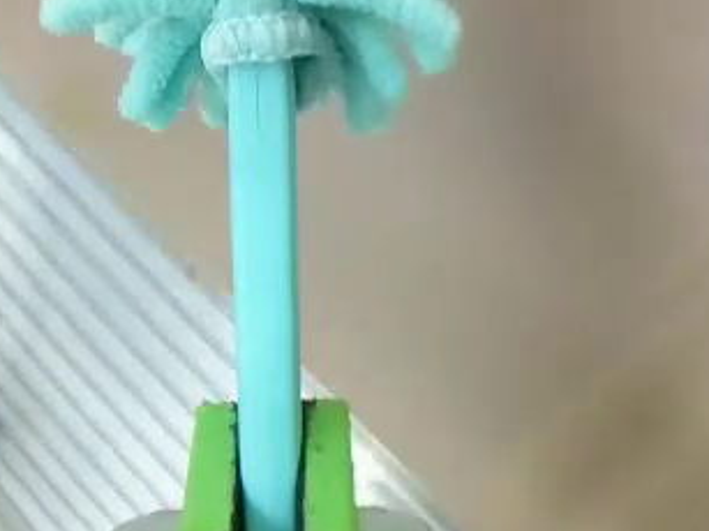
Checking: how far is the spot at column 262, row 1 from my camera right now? about 11.0 centimetres
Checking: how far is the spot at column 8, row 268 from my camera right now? about 72.7 centimetres
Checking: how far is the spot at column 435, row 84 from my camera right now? about 43.7 centimetres
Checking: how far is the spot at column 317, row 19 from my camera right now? about 11.7 centimetres
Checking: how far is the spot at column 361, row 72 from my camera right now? about 12.7 centimetres
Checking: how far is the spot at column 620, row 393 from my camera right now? about 42.5 centimetres
